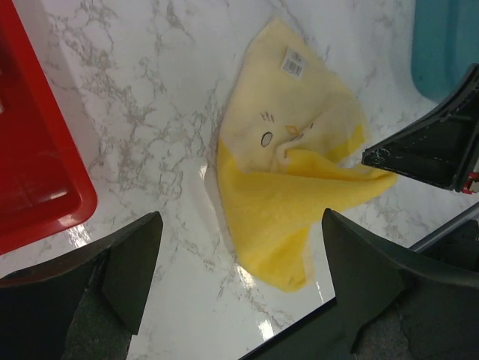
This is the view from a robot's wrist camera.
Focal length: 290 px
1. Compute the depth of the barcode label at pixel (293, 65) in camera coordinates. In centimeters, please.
39.9
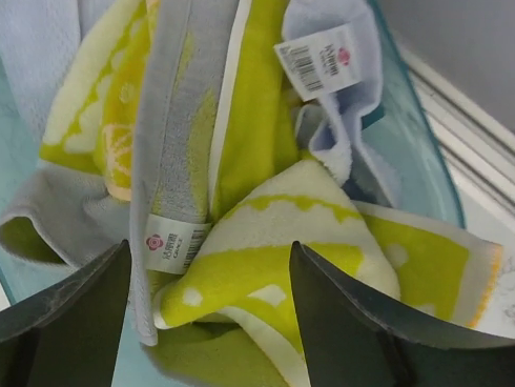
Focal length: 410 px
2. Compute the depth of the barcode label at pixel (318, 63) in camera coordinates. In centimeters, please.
20.1
